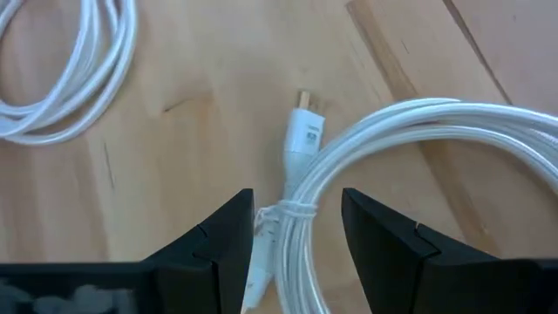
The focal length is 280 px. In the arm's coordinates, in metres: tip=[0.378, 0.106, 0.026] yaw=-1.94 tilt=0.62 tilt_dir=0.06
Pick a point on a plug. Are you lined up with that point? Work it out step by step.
Plug: at (305, 131)
Spot straight below the gripper: (315, 205)
Gap right in the picture ~ -0.006 m
Gap up in the picture ~ 0.037 m
Picture right, in the arm's axes = (cos(yaw), sin(yaw)) = (cos(-1.94), sin(-1.94)) = (-0.361, -0.933)
Picture up, in the arm's axes = (-sin(yaw), cos(yaw)) = (0.933, -0.361)
Move = gap right * picture right + gap up * picture up = -0.006 * (-0.361, -0.933) + 0.037 * (0.933, -0.361) = (0.037, -0.008) m
New position = tip + move = (0.378, 0.106) + (0.037, -0.008) = (0.415, 0.098) m
Length of the move = sqrt(0.037**2 + (-0.008)**2) = 0.038 m
Lined up (within 0.02 m)? 0.038 >= 0.02, so no
